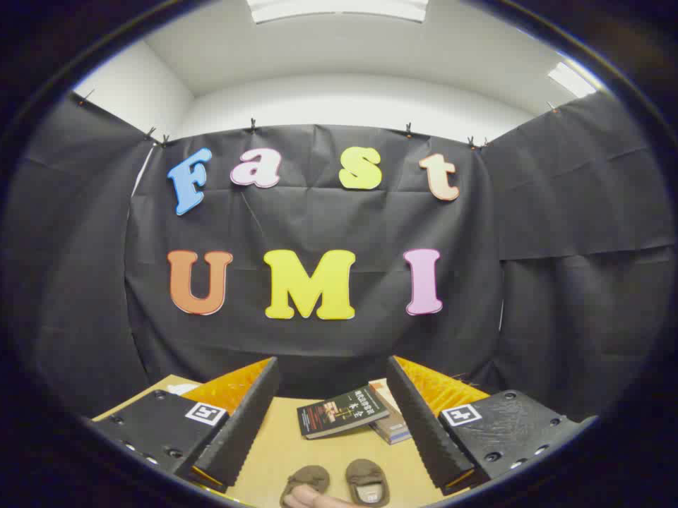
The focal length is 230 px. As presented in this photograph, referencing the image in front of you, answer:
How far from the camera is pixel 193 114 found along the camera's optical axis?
115.6 cm

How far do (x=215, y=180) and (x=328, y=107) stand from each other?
840mm

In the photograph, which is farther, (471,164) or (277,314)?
(471,164)

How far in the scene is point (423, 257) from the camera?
3.019 ft

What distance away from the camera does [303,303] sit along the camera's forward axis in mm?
869

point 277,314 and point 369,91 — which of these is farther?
point 369,91

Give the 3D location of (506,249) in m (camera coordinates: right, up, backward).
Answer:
(0.796, 0.030, -0.872)

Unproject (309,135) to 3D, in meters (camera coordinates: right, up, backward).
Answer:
(-0.152, 0.696, -1.012)

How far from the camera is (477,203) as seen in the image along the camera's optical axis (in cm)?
96.9

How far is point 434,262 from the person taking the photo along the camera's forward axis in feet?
3.012

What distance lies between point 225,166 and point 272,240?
52.3 centimetres

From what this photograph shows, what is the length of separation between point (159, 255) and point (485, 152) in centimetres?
185.7

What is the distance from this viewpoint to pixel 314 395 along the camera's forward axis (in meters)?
0.781

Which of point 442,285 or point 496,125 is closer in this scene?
point 442,285

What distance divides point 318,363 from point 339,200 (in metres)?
0.788

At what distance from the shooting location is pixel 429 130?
1088 millimetres

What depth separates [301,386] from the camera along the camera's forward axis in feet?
2.585
